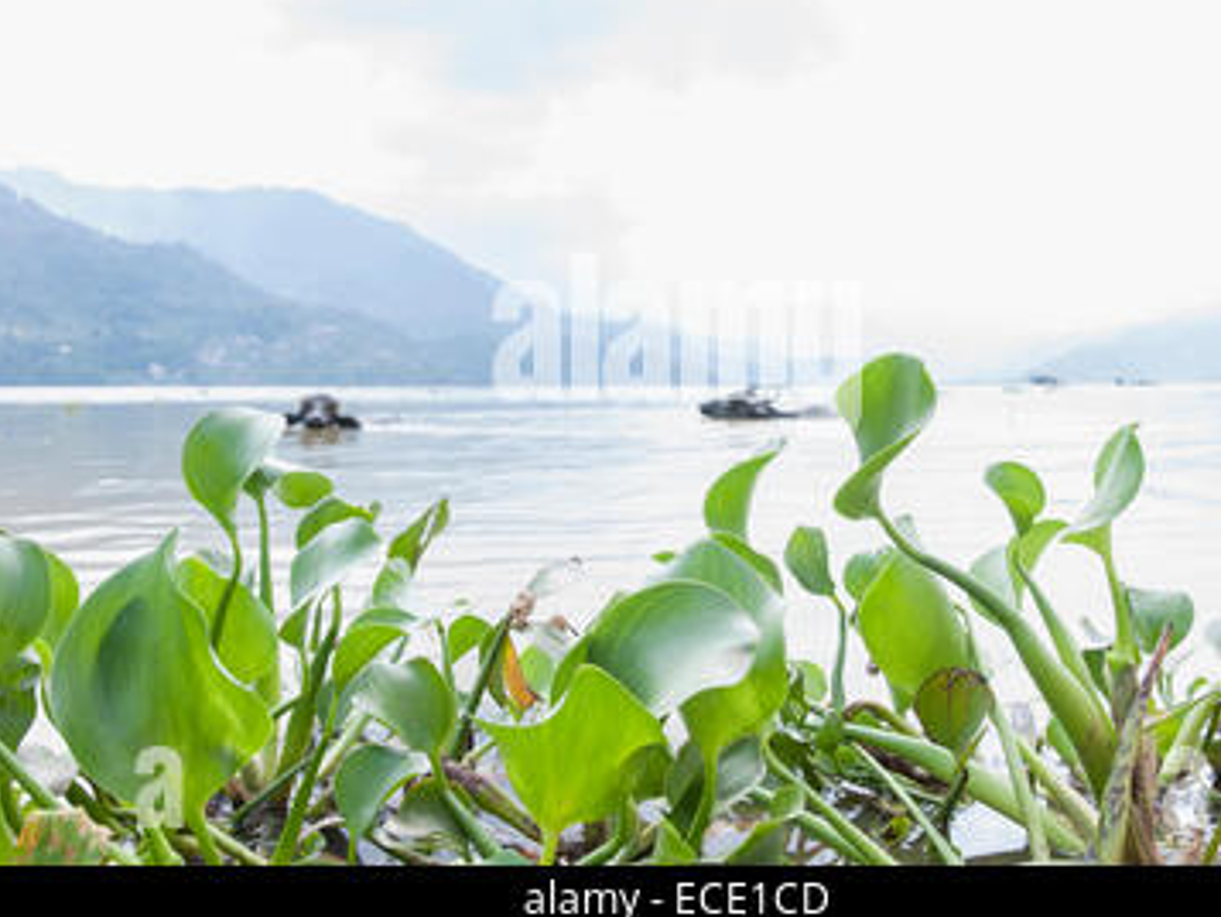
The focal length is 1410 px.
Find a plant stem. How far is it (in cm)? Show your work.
Pixel: (1034, 662)
Edges: (884, 511), (1113, 761)
Apparent size = √((1113 - 884)² + (761 - 511)²) = 339 px
Real size ≈ 18.3 cm
Depth = focal length × real size / apparent size = 1410 × 18.3 / 339 = 76.1 cm
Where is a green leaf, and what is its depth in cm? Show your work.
Pixel: (152, 689)
Edges: (104, 583), (203, 805)
Apparent size = √((203 - 104)² + (805 - 583)²) = 243 px
Real size ≈ 10.7 cm
Depth = focal length × real size / apparent size = 1410 × 10.7 / 243 = 62.1 cm
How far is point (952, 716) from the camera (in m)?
0.797
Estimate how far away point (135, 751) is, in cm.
62.6
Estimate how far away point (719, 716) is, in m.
0.660
